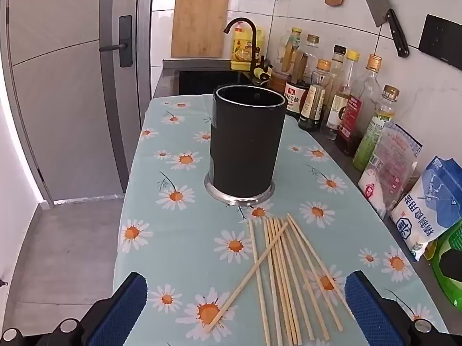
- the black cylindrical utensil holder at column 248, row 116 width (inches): 4
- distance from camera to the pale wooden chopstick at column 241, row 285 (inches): 11
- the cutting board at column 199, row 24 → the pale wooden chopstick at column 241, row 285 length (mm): 1176
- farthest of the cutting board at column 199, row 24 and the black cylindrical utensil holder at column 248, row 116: cutting board
